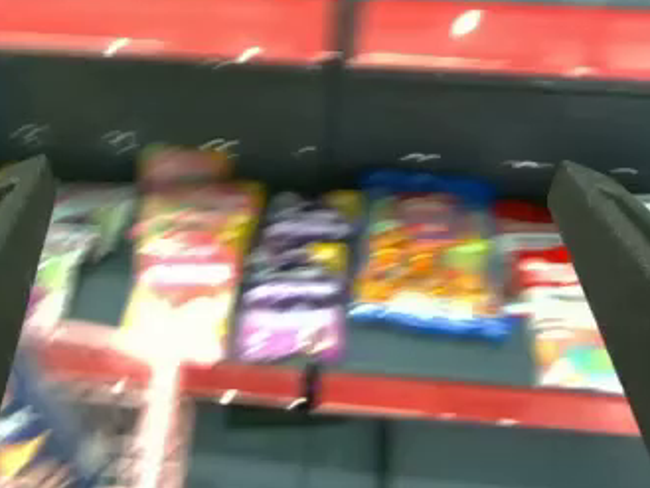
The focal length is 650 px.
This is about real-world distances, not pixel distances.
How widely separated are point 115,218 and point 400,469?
1.914ft

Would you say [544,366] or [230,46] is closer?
[230,46]

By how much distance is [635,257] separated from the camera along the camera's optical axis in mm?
106

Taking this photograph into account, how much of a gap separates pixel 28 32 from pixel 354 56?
0.211 meters

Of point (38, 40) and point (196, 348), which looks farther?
point (196, 348)

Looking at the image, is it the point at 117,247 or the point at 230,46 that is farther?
the point at 117,247

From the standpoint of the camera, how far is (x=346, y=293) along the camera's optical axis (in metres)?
0.736

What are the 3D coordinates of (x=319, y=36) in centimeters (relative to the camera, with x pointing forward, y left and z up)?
(38.9, 0.3, 12.7)

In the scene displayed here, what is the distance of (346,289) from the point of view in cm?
74.0

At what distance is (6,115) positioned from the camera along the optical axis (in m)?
0.795

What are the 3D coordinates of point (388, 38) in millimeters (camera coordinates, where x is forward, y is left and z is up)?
(389, -38, 125)

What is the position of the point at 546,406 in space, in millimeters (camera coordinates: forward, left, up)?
(697, -226, -166)

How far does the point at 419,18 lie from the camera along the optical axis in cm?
38.4

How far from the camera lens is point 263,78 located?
759 millimetres

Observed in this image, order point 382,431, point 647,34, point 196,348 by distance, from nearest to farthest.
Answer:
point 647,34
point 196,348
point 382,431

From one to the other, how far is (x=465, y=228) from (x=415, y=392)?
214mm

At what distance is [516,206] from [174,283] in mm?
455

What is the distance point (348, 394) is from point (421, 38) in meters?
0.413

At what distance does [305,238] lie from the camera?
782 mm

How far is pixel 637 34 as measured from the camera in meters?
0.389

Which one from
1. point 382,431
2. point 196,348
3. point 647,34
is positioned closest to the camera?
point 647,34

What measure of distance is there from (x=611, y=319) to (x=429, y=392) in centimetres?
59.5

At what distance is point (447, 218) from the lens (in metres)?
0.801
